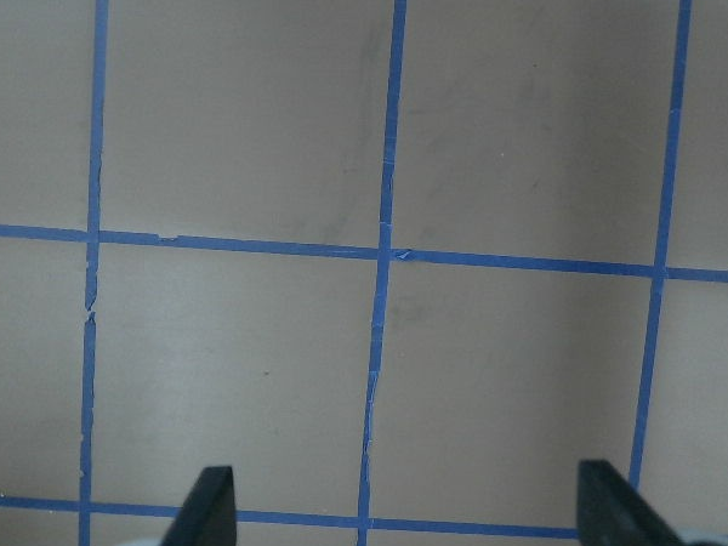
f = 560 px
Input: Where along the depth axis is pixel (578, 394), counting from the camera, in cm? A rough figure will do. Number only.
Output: 48
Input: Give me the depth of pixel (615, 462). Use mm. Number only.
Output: 490
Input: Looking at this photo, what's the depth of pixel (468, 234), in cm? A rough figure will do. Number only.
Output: 47
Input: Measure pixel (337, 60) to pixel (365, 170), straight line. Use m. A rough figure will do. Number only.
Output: 0.09
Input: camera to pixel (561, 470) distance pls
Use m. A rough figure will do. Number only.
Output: 0.49
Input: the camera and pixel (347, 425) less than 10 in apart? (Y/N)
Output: N
